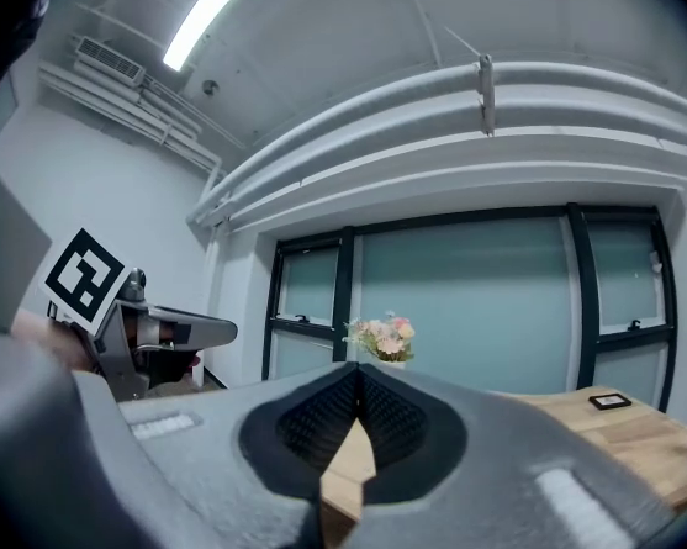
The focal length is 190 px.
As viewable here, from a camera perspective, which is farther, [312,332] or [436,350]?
[312,332]

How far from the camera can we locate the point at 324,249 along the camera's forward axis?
5.758ft

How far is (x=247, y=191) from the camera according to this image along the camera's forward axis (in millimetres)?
1472

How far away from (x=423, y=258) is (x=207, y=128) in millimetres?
3239

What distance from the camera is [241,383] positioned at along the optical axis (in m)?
1.58

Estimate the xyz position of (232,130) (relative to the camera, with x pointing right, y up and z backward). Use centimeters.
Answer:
(-161.0, 205.0, -206.6)

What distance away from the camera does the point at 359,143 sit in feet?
3.03

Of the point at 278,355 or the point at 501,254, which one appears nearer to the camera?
the point at 501,254

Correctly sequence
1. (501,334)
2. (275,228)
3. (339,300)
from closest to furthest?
(501,334) < (339,300) < (275,228)

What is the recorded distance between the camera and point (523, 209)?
34.96 inches

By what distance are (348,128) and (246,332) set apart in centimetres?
215.5

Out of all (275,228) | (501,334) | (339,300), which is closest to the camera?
(501,334)

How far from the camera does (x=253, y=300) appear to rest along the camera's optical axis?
1782mm

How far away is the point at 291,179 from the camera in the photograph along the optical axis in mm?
1265

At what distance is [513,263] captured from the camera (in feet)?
3.06

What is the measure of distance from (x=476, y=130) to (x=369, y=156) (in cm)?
66.0

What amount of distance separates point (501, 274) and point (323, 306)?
139.4 cm

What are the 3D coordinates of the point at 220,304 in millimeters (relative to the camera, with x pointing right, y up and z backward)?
(-1509, -361, -2056)

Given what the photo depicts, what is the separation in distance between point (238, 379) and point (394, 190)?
2161 mm

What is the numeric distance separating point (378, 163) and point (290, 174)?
0.61 metres

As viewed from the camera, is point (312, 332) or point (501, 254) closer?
point (501, 254)

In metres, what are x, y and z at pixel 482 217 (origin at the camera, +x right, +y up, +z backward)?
(0.943, 0.388, -1.051)

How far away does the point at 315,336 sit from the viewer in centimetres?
155.1
